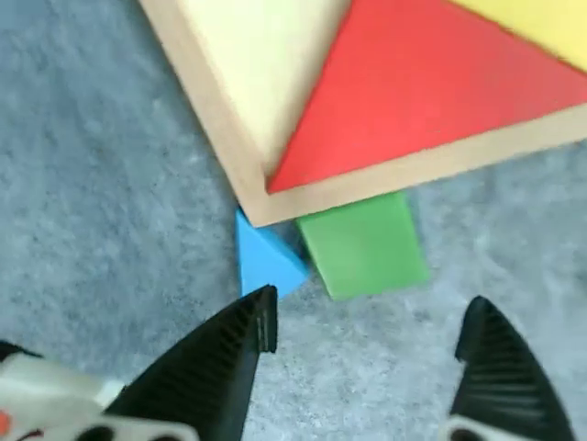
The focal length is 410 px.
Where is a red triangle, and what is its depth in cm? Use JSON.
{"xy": [431, 83], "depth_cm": 11.1}
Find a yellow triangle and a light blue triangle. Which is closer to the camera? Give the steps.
Yellow triangle: at (541, 23), depth: about 10.2 cm
Light blue triangle: at (260, 257), depth: about 14.5 cm
Depths: 10.2 < 14.5
Closer: yellow triangle
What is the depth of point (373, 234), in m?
0.13
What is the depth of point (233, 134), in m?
0.12
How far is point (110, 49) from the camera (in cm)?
12.5
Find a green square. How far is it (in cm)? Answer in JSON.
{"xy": [362, 244], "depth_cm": 13.7}
